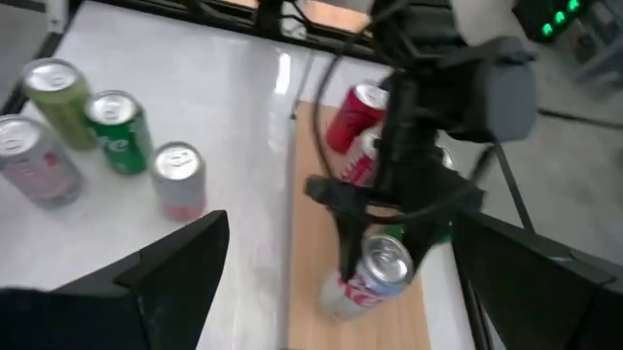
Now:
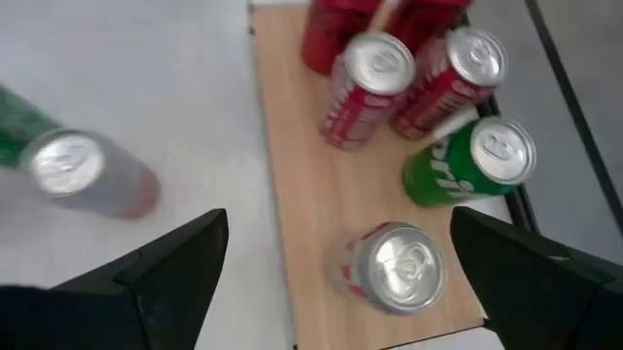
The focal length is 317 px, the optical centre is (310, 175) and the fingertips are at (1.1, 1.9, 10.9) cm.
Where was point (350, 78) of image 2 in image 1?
[362, 150]
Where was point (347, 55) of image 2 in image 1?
[361, 137]
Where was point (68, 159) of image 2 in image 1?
[179, 159]
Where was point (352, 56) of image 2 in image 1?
[366, 138]
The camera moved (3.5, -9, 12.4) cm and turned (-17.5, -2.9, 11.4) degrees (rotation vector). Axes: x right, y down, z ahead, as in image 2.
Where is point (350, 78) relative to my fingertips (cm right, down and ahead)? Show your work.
Match in image 1: (362, 150)
Lens distortion: small
Without the rotation = (362, 150) rotated by (17.5, 2.9, -11.4) degrees = (367, 34)
Shift in y = 34 - 78 = -44 px
Pixels from centre = 34 - 175 = -141 px
Depth = (focal length * move down - pixels from centre * move ahead) / shift = (317 * (-9) - (-141) * 12.4) / (-44) = (-2853 - (-1748.4)) / (-44) = -1104.6 / (-44) = 25.1 cm
Right of the camera ~ 3.2 cm
Down from the camera ~ -7.8 cm
From the fingertips = (right, down, depth) - fingertips = (3.2, -7.8, 25.1) - (1.1, 1.9, 10.9) = (2.1, -9.7, 14.2) cm
If I closed now, would that point be between the fingertips? no
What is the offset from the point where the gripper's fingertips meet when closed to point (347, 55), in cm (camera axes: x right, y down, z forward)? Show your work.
Match in image 1: (361, 137)
Lens distortion: small
Without the rotation = (361, 137) rotated by (17.5, 2.9, -11.4) degrees = (364, 19)
Shift in y = 19 - 55 = -36 px
Pixels from centre = 19 - 175 = -156 px
Depth = (focal length * move down - pixels from centre * move ahead) / shift = (317 * (-9) - (-156) * 12.4) / (-36) = (-2853 - (-1934.4)) / (-36) = -918.6 / (-36) = 25.5 cm
Right of the camera = (x - centre x) * depth / focal length = (347 - 310) * 25.5 / 317 = 3.0 cm
Down from the camera = (y - centre y) * depth / focal length = (55 - 175) * 25.5 / 317 = -9.7 cm
From the fingertips = (right, down, depth) - fingertips = (3.0, -9.7, 25.5) - (1.1, 1.9, 10.9) = (1.9, -11.6, 14.6) cm
If I closed now, would that point be between the fingertips? no
